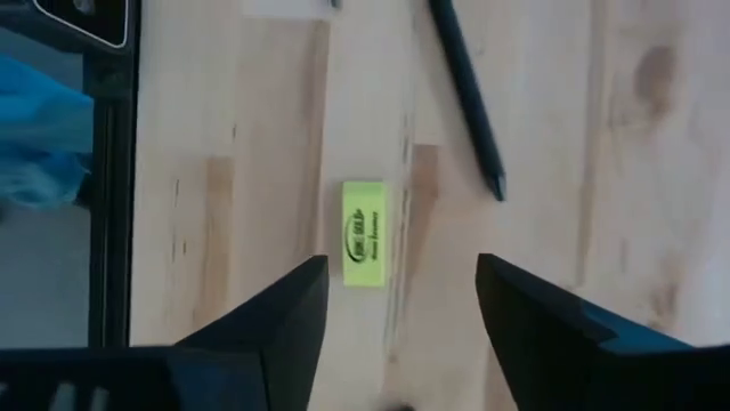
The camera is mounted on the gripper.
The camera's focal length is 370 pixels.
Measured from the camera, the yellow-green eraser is 7.0 inches away.
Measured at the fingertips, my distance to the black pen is 3.9 inches.
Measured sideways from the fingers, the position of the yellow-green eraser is 0.6 inches left.
